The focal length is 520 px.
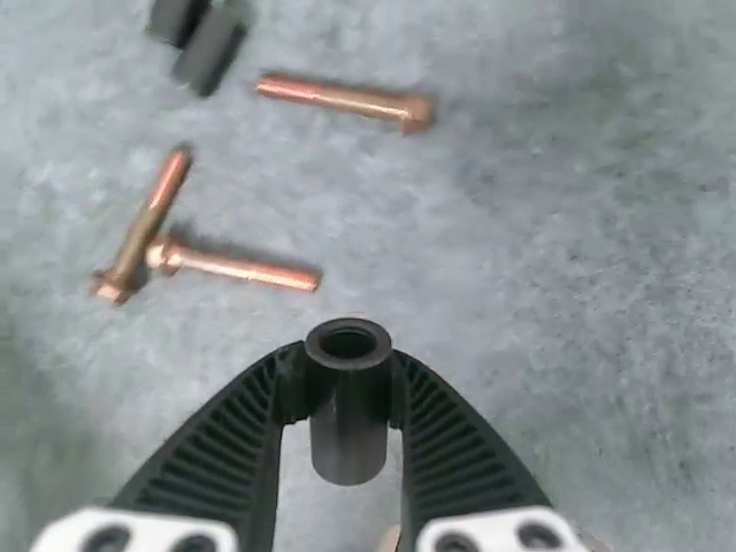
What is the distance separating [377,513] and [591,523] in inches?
3.85

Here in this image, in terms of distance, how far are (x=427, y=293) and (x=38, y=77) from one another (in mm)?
204

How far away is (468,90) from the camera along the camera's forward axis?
0.218 metres

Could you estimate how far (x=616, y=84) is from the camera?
21.2 centimetres

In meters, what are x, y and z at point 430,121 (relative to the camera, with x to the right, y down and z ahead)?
(0.022, -0.066, 0.221)

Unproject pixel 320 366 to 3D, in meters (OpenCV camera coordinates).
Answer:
(-0.013, 0.020, 0.113)

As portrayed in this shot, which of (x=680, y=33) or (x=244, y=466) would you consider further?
(x=680, y=33)

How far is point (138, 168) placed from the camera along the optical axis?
23.8cm

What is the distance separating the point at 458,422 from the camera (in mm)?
102

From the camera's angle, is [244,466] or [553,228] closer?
[244,466]

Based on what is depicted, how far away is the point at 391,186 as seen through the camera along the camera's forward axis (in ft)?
0.746

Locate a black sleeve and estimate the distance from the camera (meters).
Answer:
(350, 427), 0.119 meters

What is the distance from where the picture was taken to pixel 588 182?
0.716 feet

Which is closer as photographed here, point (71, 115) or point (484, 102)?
point (484, 102)

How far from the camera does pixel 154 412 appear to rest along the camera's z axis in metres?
0.254

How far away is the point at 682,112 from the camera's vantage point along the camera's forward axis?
0.691 feet

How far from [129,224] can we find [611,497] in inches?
9.96

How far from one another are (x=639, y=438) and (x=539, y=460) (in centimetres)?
4.4
